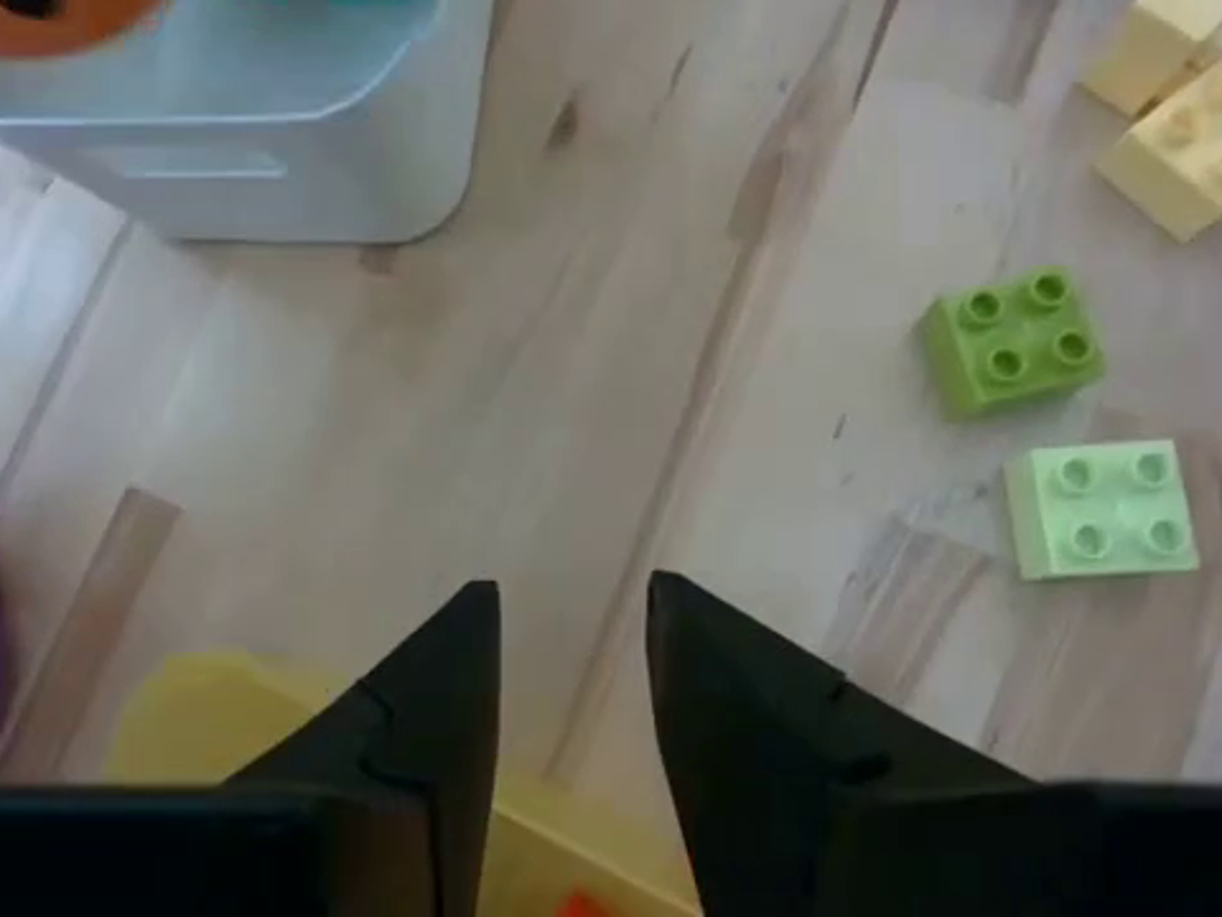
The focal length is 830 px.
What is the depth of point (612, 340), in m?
0.252
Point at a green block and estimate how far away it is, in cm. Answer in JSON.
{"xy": [1093, 495], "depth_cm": 19.8}
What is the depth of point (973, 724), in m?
0.212
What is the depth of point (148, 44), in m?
0.305
